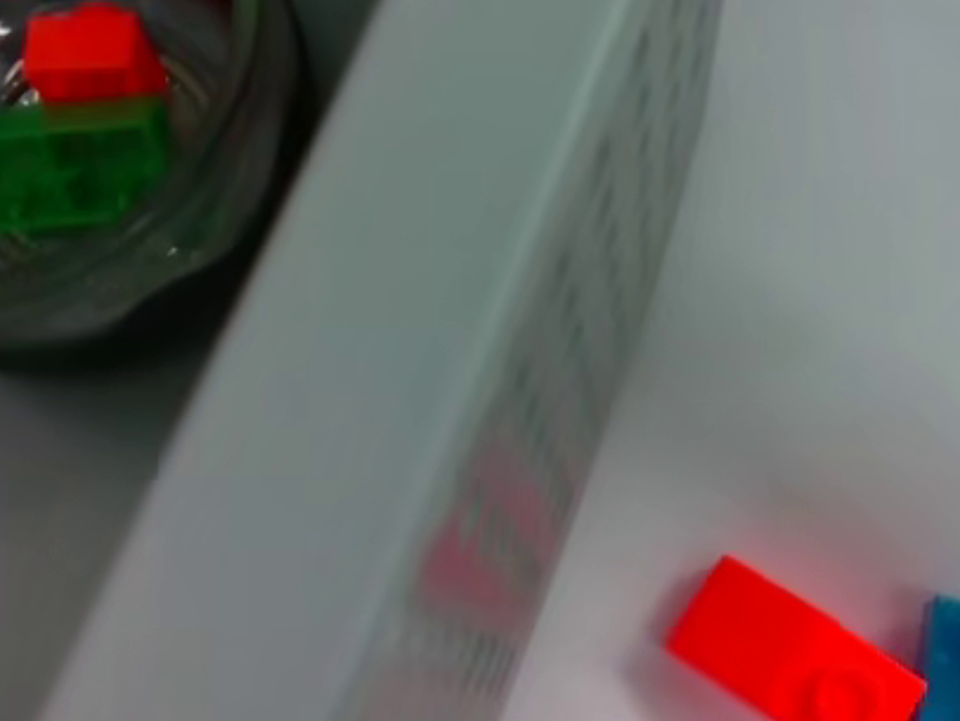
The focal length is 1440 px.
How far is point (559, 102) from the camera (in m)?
0.06
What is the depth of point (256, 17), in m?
0.18
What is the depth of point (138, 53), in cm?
21.3
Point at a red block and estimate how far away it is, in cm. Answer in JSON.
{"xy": [845, 698], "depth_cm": 18.8}
